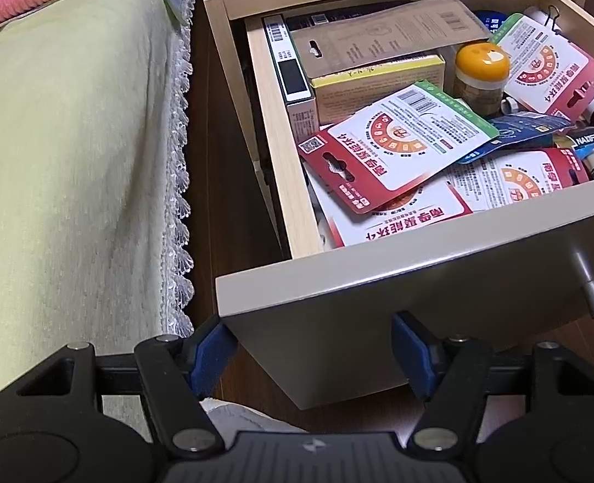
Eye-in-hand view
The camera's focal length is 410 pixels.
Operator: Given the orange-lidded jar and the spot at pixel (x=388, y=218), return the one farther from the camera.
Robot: orange-lidded jar
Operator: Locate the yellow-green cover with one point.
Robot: (x=14, y=167)
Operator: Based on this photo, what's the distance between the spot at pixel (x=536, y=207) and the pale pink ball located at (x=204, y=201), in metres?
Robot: not in frame
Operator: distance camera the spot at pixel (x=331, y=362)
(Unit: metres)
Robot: 0.169
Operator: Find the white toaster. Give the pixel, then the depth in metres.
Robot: white toaster not visible
